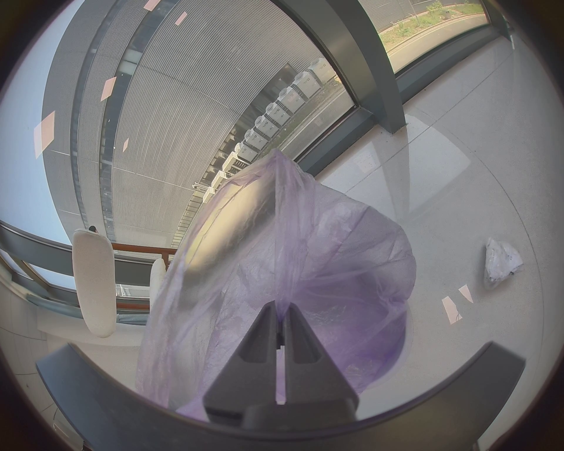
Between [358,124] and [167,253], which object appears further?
[167,253]

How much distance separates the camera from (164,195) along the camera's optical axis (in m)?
0.544

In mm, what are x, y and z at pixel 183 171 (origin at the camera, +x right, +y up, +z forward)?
(-365, 202, 490)

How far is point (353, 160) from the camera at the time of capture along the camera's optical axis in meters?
0.452

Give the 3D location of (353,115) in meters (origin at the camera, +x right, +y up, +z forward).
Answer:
(0.239, 0.368, 0.411)

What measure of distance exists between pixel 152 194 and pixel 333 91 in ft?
2.543

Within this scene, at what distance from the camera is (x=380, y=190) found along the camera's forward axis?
0.384 metres

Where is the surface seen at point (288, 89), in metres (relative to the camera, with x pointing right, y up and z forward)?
(0.019, 0.398, 0.351)

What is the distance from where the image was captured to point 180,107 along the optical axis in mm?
312

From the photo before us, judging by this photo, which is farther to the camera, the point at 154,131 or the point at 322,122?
the point at 322,122

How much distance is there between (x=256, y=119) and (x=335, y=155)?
0.944ft

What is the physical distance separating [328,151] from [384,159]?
0.183 meters

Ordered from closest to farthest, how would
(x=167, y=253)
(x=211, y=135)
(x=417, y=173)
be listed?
1. (x=417, y=173)
2. (x=211, y=135)
3. (x=167, y=253)

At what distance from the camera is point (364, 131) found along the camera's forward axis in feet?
1.368

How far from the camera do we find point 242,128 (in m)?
0.430

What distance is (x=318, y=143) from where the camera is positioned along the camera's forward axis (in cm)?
49.9

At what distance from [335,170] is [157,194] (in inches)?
27.95

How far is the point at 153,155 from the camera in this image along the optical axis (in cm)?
39.3

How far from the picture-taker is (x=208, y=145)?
0.443 m

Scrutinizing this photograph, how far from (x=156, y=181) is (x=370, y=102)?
78.4 cm

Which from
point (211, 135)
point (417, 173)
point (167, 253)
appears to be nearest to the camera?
point (417, 173)

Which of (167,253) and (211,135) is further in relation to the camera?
(167,253)

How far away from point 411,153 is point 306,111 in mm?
345
